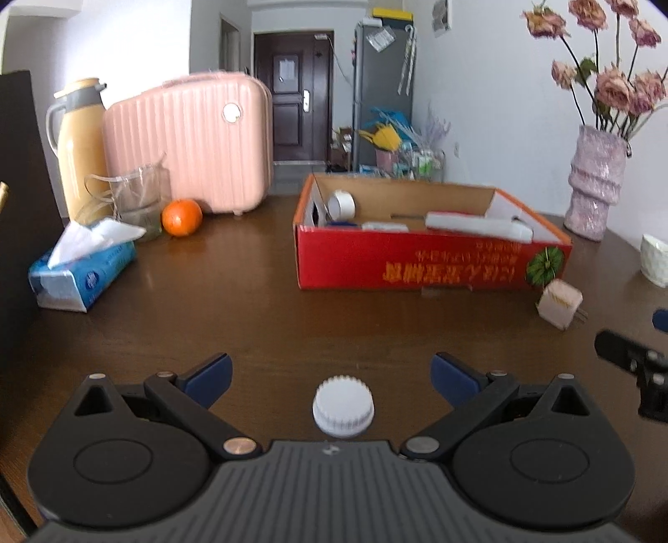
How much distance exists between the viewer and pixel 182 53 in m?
1.888

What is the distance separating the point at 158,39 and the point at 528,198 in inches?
116.25

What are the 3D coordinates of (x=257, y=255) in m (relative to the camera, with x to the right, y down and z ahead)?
(-0.094, -0.029, 0.388)

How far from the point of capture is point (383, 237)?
28.8cm

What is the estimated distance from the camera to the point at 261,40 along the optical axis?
3504mm

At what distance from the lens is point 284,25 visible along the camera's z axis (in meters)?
3.366

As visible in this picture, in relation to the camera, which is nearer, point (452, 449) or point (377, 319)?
point (452, 449)

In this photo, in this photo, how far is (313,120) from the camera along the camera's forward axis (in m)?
4.220

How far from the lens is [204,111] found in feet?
1.317

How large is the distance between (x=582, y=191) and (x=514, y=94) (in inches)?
33.63

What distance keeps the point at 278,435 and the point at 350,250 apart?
0.590ft

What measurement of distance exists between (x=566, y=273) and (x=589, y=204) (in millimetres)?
268

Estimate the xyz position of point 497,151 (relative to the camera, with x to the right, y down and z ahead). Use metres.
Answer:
(0.786, -0.602, 1.249)

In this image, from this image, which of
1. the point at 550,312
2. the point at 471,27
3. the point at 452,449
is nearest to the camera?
the point at 452,449

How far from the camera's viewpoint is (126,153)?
0.419 meters

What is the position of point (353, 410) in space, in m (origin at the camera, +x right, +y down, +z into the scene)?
(0.014, 0.082, 0.183)

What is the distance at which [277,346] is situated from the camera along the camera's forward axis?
0.829 ft

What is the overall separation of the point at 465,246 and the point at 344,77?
15.077 ft

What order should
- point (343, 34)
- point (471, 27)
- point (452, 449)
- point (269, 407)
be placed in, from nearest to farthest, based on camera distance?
point (452, 449), point (269, 407), point (471, 27), point (343, 34)

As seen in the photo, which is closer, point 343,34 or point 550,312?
point 550,312

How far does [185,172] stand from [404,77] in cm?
280.7

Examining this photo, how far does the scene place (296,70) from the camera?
380.7 cm

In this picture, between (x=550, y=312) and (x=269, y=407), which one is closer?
(x=269, y=407)
